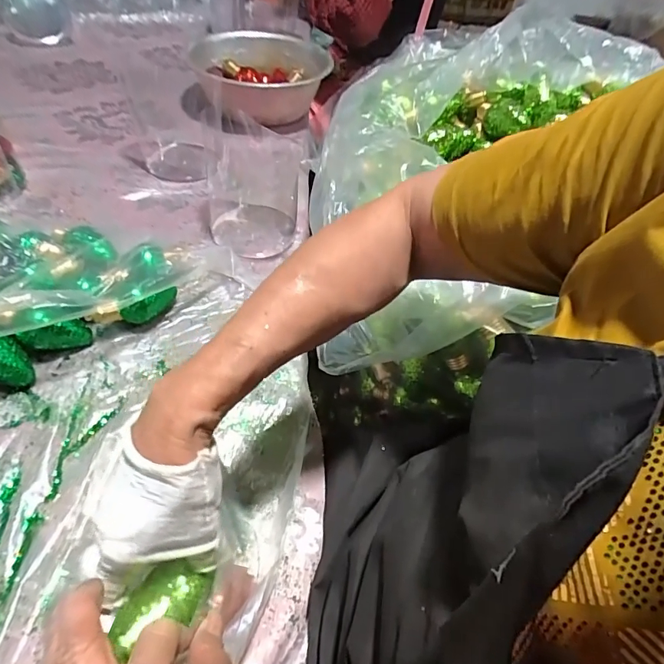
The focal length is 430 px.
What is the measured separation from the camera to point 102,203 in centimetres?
66.4

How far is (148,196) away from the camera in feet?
2.252

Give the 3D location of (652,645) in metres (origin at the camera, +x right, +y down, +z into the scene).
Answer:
(0.092, 0.091, 0.124)

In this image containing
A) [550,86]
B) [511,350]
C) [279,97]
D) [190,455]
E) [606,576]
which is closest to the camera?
[606,576]

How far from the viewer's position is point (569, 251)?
0.690ft

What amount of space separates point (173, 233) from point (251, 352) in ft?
1.485

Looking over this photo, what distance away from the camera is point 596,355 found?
16.6 centimetres

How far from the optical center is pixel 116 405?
44.6cm

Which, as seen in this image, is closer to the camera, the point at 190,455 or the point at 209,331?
the point at 190,455

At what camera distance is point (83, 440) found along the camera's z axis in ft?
1.379

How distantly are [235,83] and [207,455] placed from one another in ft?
2.396

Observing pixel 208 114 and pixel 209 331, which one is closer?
pixel 209 331

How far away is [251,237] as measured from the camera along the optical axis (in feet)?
2.093

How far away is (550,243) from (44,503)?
0.443 meters

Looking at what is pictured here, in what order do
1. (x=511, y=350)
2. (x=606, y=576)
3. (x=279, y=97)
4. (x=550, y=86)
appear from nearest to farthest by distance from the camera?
(x=606, y=576) → (x=511, y=350) → (x=550, y=86) → (x=279, y=97)

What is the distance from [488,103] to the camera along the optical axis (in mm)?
649

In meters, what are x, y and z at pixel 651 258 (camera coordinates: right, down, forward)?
(0.116, -0.027, 0.156)

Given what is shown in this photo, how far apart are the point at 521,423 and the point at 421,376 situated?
29.0 cm

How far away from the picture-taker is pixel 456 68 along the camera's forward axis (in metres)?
0.554

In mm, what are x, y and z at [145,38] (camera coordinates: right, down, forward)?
(-487, -765, 1126)

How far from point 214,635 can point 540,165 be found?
11.54 inches

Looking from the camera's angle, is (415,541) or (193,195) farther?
(193,195)

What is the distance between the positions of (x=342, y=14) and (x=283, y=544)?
1062 mm
